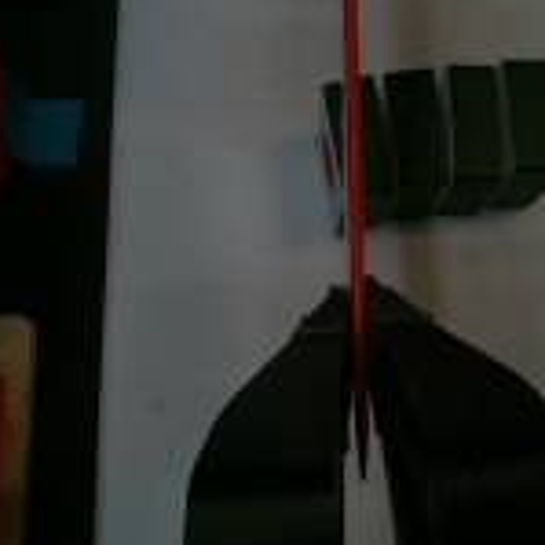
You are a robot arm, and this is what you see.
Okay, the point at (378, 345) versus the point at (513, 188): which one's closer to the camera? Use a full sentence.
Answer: Looking at the point at (378, 345) and the point at (513, 188), what sits nearer the lens is the point at (378, 345).
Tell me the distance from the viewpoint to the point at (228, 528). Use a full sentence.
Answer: In this image, the depth of the point at (228, 528) is roughly 7.4 cm.
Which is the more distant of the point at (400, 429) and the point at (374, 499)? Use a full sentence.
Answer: Between the point at (374, 499) and the point at (400, 429), the one that lies farther from the camera is the point at (374, 499).
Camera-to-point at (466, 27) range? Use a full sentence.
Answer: From where the picture was taken, the point at (466, 27) is about 23.8 cm away.
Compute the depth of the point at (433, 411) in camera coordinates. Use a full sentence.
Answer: Along the camera's viewing axis, the point at (433, 411) is 8.3 cm out.
